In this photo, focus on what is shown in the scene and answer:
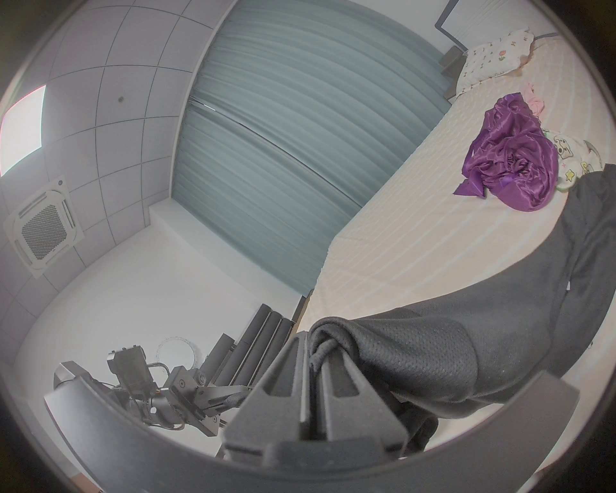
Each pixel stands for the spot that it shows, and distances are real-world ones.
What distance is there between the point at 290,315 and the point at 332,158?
2089mm

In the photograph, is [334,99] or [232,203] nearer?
[334,99]

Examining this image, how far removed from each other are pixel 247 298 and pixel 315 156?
2009 mm

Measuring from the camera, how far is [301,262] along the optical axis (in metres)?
2.271

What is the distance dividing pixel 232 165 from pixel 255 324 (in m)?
1.993

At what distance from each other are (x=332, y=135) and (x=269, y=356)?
2.502 meters

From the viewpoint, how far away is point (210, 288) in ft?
7.076

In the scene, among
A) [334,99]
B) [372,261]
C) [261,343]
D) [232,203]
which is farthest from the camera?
[232,203]

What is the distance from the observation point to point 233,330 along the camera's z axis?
1.987 m

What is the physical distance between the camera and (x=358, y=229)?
3.447ft

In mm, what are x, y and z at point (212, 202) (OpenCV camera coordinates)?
(-1369, -635, 2149)

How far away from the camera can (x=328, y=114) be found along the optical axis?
1.243 metres

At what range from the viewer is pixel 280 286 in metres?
2.530

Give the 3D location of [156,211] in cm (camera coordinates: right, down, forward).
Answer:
(-241.4, -57.2, 204.5)

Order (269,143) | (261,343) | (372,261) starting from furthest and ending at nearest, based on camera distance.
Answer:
1. (261,343)
2. (269,143)
3. (372,261)

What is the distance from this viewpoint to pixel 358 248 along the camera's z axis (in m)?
0.837

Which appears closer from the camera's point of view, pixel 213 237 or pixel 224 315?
pixel 224 315

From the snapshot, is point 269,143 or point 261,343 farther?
point 261,343

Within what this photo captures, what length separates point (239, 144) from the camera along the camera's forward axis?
160.0 centimetres

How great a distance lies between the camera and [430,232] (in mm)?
406

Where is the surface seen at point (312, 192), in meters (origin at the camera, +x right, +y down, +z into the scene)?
(0.057, -0.572, 1.690)

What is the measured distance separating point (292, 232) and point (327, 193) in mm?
669

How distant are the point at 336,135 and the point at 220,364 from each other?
2.607 m
